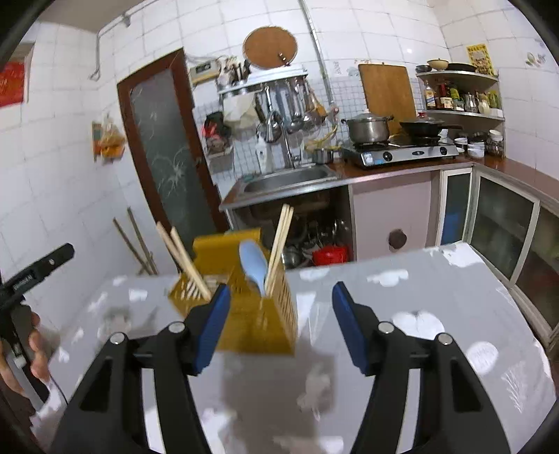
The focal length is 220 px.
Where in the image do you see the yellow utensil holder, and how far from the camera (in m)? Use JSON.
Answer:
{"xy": [260, 321], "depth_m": 0.242}

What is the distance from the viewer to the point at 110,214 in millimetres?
1333

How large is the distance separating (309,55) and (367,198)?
1.075 meters

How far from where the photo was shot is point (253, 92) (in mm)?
1150

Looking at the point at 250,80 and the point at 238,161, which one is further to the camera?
the point at 238,161

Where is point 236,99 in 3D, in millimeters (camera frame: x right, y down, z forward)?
(-265, -798, 1129)

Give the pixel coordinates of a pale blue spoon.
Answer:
(254,264)

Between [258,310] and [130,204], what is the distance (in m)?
1.867

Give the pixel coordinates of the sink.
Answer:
(290, 180)

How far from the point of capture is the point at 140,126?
4.245ft

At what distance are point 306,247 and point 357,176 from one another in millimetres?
620

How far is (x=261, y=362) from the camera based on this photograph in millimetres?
266

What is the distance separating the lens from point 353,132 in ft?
3.555

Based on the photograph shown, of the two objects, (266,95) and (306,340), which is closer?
(306,340)

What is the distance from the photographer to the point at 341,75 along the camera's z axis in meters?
1.181

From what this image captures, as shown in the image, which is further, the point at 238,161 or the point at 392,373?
the point at 238,161

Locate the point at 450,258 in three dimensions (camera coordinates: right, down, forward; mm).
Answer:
(344, 59, 330)

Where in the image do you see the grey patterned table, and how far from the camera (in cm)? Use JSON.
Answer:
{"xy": [437, 314], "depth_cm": 24.8}

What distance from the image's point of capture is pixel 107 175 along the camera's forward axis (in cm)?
131.7

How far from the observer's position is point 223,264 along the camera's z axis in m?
0.304

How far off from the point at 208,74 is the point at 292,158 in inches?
33.61
